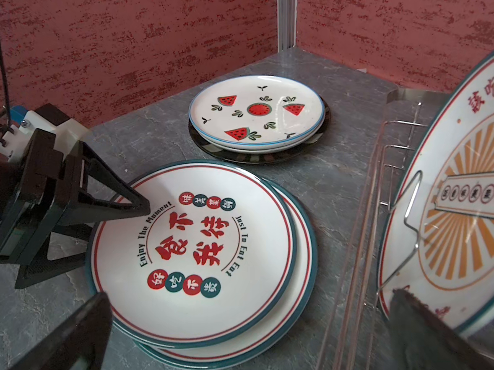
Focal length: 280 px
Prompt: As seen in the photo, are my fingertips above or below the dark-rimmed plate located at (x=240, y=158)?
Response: In the photo, the fingertips are below the dark-rimmed plate located at (x=240, y=158).

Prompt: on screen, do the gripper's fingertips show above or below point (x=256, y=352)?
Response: The gripper's fingertips appear above point (x=256, y=352) in the photo.

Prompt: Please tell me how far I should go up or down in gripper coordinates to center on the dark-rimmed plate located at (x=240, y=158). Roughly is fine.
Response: Shift 9 cm down.

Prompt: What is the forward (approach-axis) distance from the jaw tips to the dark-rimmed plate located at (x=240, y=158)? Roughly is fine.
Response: The dark-rimmed plate located at (x=240, y=158): 27 cm.

